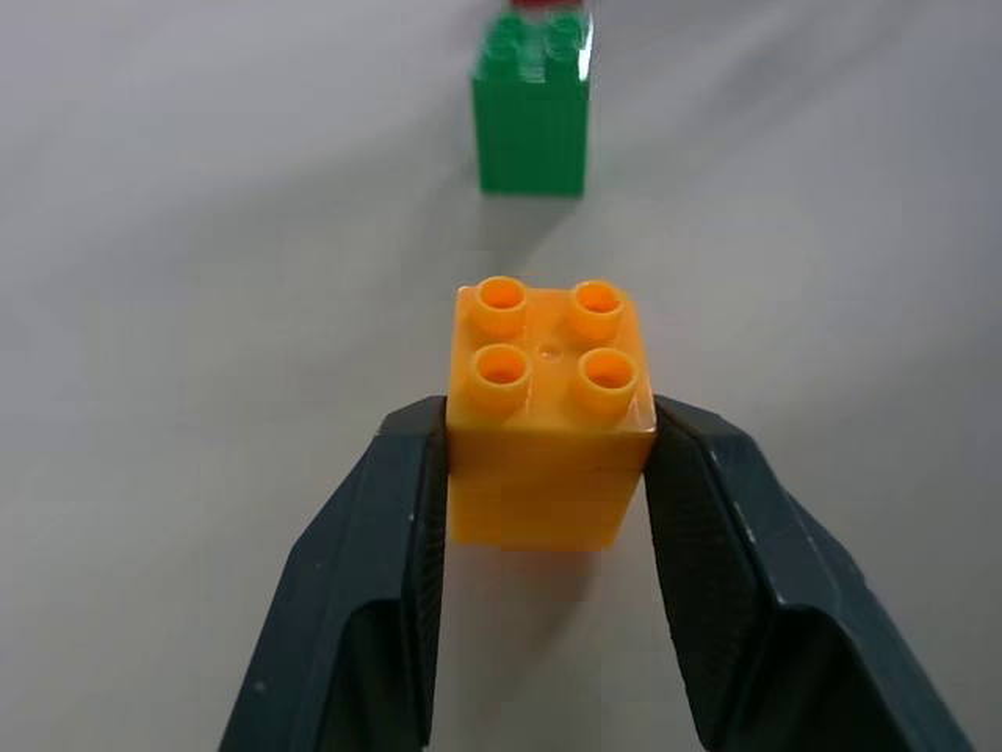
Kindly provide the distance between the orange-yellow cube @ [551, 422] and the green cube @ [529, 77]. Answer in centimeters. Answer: 11.3
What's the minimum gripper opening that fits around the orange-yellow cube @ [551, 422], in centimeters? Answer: 3.1
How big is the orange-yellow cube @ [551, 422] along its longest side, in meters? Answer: 0.044
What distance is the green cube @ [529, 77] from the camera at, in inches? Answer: 6.4
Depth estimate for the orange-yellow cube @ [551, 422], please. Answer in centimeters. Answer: 9.0
